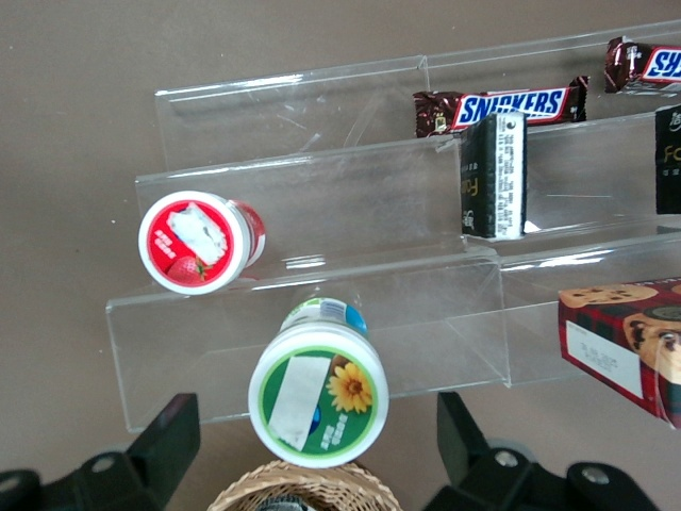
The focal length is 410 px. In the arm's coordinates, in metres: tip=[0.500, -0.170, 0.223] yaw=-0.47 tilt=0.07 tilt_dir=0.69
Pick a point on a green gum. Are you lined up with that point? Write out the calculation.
Green gum: at (317, 395)
Spot straight below the gripper: (319, 397)
Error right in the image ≈ -0.001 m
Error up in the image ≈ 0.002 m
Image right, in the arm's axes = (cos(yaw), sin(yaw)) = (cos(-0.47), sin(-0.47)) = (0.892, -0.453)
Image up, in the arm's axes = (-sin(yaw), cos(yaw)) = (0.453, 0.892)
Move = error right × image right + error up × image up = -0.001 × (0.892, -0.453) + 0.002 × (0.453, 0.892) = (0.000, 0.002) m
Goal = tip + move = (0.500, -0.170) + (0.000, 0.002) = (0.500, -0.168) m
Length of the move = √(0.000² + 0.002²) = 0.002 m
Lined up (within 0.02 m)? 0.002 < 0.02, so yes
